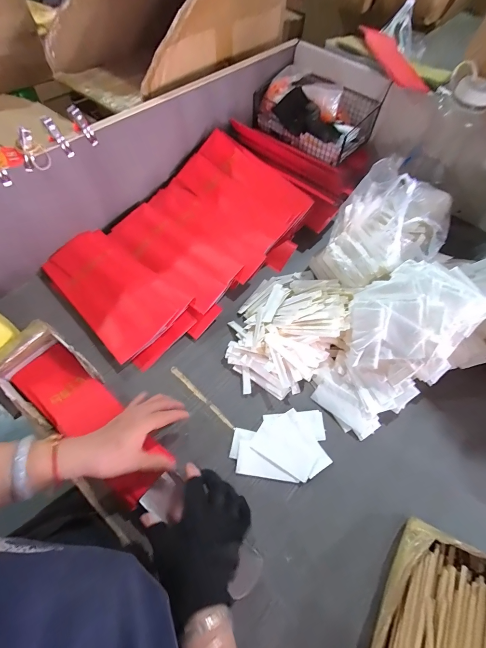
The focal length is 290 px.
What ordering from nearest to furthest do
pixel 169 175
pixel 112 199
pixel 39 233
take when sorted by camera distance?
pixel 39 233, pixel 112 199, pixel 169 175

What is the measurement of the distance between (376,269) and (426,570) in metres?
0.425

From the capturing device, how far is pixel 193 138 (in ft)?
2.145

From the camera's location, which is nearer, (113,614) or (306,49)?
(113,614)

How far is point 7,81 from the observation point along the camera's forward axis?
0.851 metres

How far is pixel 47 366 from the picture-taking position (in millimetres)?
469

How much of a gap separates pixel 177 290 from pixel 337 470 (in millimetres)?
400

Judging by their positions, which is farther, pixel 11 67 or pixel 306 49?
pixel 11 67

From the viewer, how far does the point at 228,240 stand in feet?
1.933

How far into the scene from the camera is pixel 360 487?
1.378 ft

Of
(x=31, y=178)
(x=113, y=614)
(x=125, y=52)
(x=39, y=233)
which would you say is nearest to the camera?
(x=113, y=614)

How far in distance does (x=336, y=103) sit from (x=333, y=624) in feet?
3.137

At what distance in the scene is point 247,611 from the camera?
0.356 m

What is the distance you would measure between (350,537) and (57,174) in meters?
0.721

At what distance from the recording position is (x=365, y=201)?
54.5 centimetres

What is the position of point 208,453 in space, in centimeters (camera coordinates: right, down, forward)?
(-5.2, 19.6, 44.0)

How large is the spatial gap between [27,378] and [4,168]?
31.9cm

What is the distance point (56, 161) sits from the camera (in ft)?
1.592

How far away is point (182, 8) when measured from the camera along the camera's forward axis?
53.7 cm

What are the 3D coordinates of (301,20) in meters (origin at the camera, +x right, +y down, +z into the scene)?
(0.322, -1.666, 1.593)

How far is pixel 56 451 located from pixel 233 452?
0.232 m

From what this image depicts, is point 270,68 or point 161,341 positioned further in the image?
point 270,68

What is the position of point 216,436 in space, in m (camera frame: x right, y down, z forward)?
(-0.041, 0.176, 0.453)
